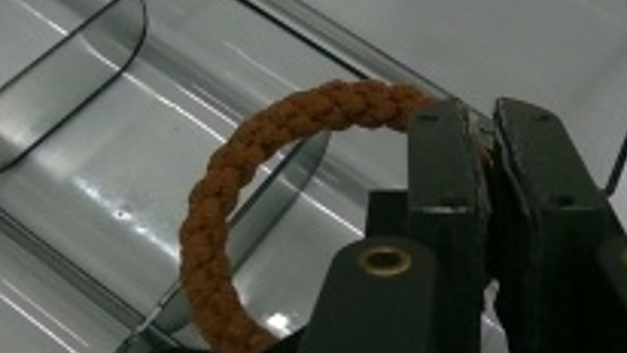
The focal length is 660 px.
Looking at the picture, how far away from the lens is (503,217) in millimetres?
85

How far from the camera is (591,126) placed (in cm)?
18.4

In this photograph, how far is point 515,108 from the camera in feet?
0.32

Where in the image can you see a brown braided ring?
[235,190]

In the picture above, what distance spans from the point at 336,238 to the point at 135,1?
0.253ft

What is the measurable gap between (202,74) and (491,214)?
0.362 feet

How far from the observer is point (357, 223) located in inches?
6.51

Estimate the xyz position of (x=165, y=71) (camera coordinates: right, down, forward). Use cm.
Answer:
(-3.9, -2.8, 18.4)

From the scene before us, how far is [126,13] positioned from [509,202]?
122 millimetres

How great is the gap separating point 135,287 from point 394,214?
90 mm

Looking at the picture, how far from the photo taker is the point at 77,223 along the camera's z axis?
0.17 metres

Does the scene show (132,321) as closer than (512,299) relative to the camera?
No

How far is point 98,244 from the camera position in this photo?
0.535 feet

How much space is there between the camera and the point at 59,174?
170 millimetres

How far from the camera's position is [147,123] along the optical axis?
178 millimetres

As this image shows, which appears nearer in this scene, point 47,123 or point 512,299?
point 512,299

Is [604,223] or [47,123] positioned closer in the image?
[604,223]

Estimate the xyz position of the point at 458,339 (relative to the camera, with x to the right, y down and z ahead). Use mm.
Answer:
(17, 19, 76)
